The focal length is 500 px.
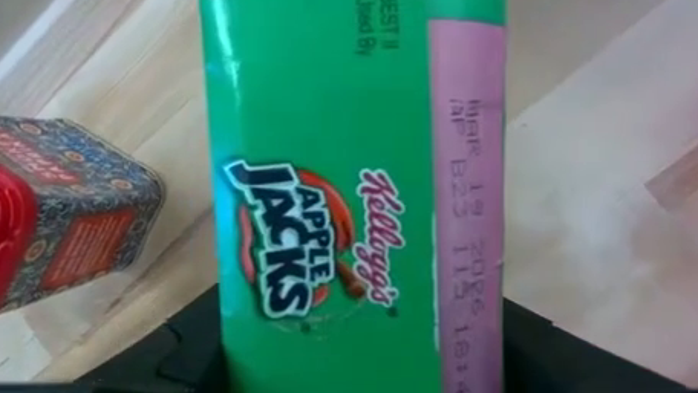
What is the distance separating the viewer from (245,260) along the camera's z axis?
65 mm

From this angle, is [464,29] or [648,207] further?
[648,207]

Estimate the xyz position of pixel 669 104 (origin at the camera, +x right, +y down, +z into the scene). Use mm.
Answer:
(105, -30, 173)

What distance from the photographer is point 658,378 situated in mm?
66

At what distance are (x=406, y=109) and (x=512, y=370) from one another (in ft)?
0.130

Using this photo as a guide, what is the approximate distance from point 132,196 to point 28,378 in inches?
4.56

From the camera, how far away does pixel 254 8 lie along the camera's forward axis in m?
0.061

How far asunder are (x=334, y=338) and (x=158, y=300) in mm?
159

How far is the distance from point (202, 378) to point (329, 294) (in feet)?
0.062

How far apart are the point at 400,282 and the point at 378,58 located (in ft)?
0.091

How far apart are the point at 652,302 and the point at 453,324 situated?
0.477ft

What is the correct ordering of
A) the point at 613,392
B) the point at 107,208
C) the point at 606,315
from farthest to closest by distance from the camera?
the point at 606,315 → the point at 107,208 → the point at 613,392

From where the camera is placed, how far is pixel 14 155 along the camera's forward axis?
14.3 centimetres

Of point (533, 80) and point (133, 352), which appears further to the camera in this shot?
point (533, 80)

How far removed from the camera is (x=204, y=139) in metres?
0.194

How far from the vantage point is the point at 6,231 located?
122 millimetres

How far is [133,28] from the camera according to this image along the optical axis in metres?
0.195

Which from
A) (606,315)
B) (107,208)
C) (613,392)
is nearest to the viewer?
(613,392)

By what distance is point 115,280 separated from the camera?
20.3cm

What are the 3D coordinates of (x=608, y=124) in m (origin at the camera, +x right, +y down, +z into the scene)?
(0.087, -0.024, 0.176)

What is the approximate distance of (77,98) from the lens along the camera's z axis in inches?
7.87

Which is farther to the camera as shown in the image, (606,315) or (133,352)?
(606,315)

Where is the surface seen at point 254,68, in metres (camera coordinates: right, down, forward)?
(-0.012, -0.016, 0.062)
